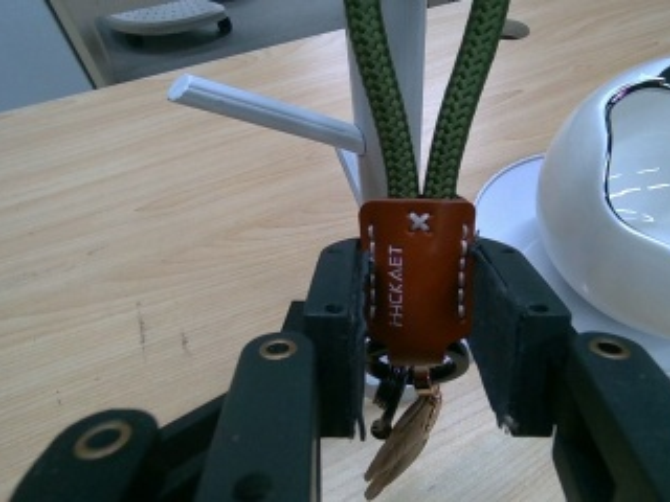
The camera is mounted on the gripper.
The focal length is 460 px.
Depth order question: does the surface at (x=528, y=421) come after the thin peg seen at (x=262, y=107) going away from the camera?
Answer:
No
Depth order question: does the surface at (x=61, y=233) come after the white post seen at (x=405, y=53) going away from the camera?
Answer:
Yes
Depth order question: does the surface at (x=511, y=291) come after the surface at (x=153, y=155) going away from the camera?
Answer:
No
Depth order question: does the surface at (x=235, y=249) come after the surface at (x=375, y=61) going away from the camera?
Answer:
Yes
I'd like to know the distance between the thin peg seen at (x=262, y=107) and the white post seen at (x=405, y=53).
Answer:
3.6 cm
what is distance between the surface at (x=61, y=233) and the surface at (x=122, y=199)
Answer:
4.2 cm
